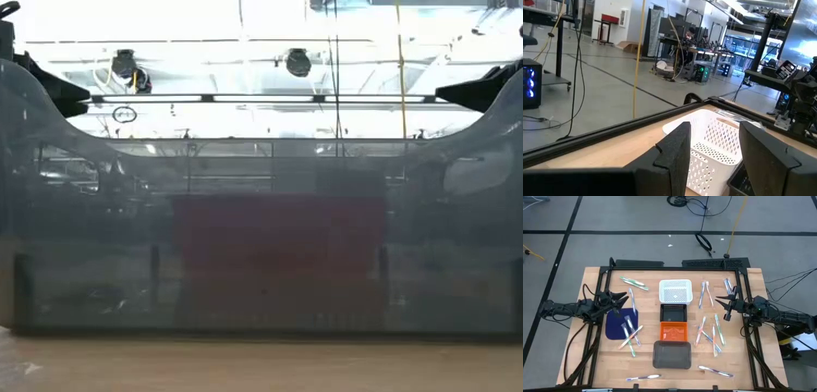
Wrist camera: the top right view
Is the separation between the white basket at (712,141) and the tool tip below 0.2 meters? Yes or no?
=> no
